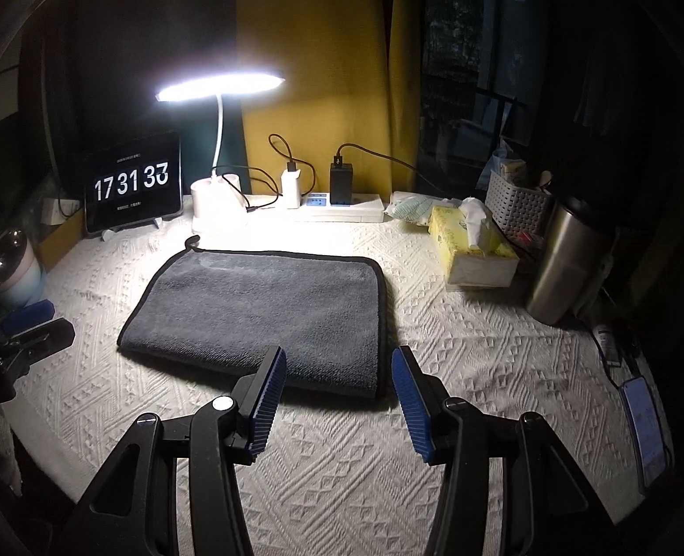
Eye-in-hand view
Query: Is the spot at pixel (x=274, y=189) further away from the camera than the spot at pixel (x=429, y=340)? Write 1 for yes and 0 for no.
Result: 1
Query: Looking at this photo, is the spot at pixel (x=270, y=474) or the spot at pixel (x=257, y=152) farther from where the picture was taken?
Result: I think the spot at pixel (x=257, y=152).
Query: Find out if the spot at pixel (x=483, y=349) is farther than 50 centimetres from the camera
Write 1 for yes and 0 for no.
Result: 0
